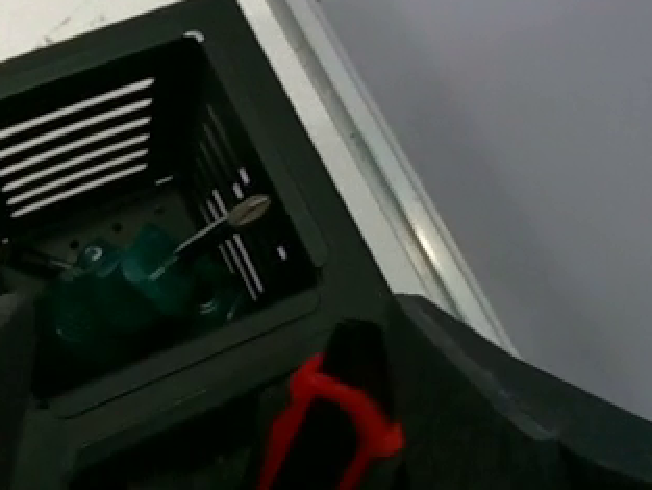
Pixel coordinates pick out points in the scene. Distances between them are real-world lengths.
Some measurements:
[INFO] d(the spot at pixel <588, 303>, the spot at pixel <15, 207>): 0.221 m
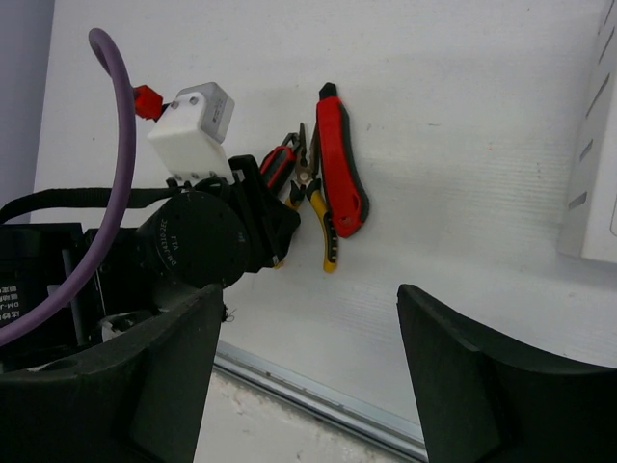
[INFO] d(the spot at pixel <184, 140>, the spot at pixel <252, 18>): 0.260 m
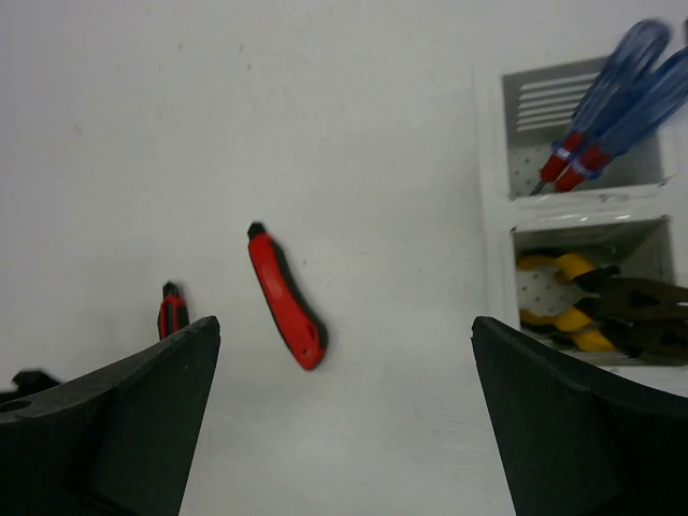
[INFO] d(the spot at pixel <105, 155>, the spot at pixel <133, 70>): 0.113 m
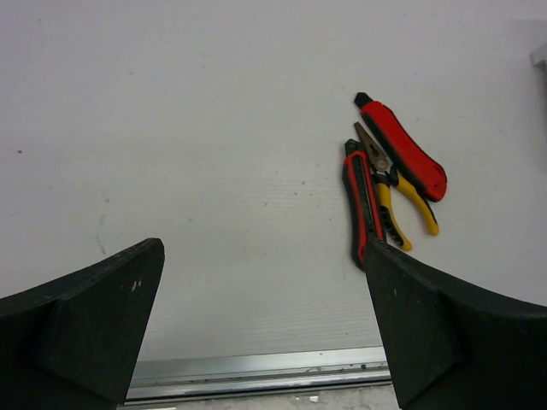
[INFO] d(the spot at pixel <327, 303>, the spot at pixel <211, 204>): 0.168 m
